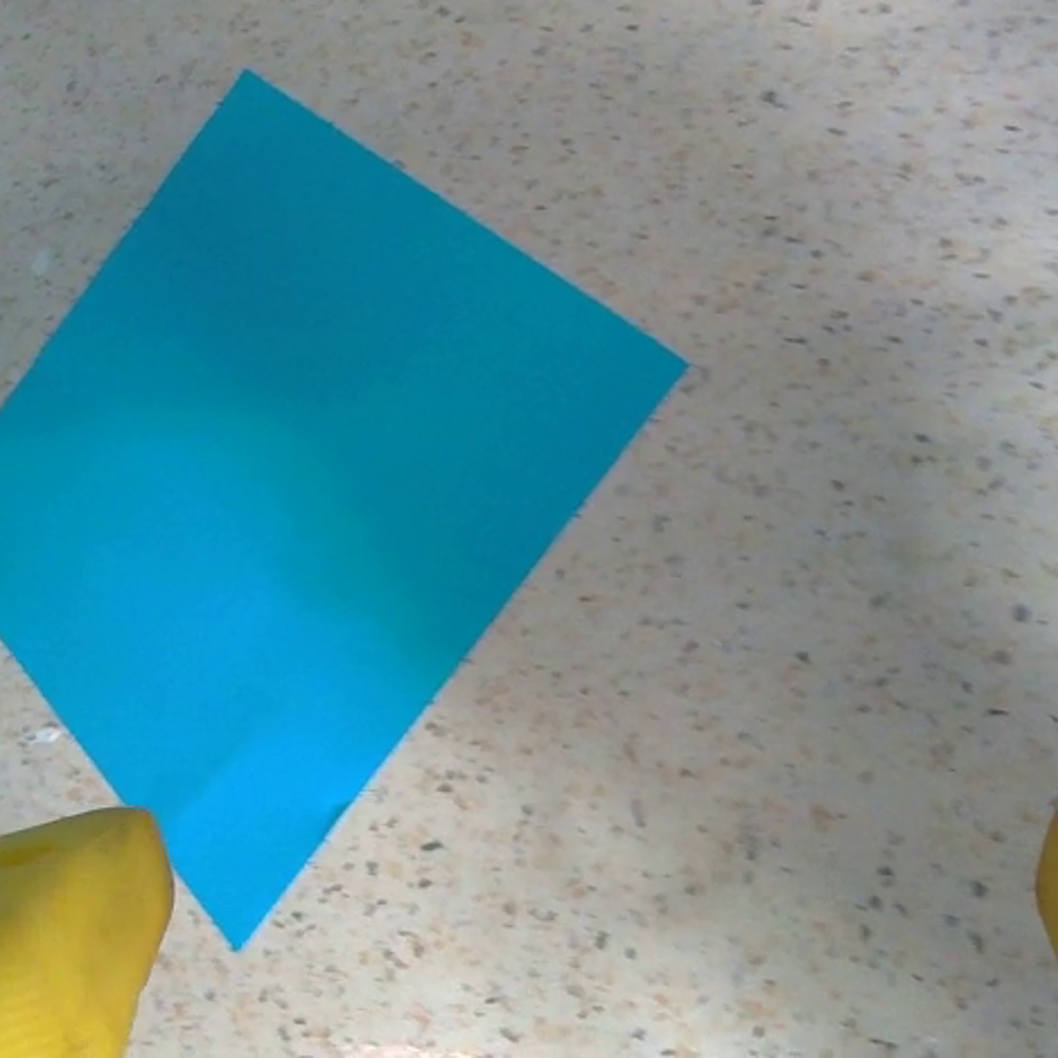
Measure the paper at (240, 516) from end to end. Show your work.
True span ≈ 19.3 cm
Opposite edges: (75, 734), (465, 220)
Apparent span = √((465 - 75)² + (734 - 220)²) = 645 px
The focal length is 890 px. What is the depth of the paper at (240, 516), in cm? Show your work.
Distance from the camera = focal length · true span / apparent span = 890 · 19.3 / 645 = 26.6 cm
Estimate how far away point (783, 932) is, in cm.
19.1
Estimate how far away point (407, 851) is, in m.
0.22
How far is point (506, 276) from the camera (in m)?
0.25
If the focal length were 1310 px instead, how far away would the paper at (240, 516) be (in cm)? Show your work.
Distance from the camera = focal length · true span / apparent span = 1310 · 19.3 / 645 = 39.2 cm
